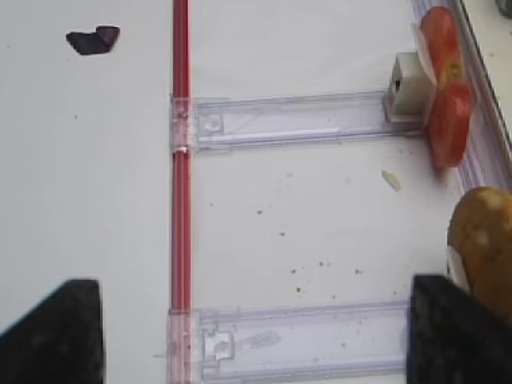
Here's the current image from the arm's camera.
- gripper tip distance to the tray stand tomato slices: 10 in.
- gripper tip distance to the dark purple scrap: 14 in.
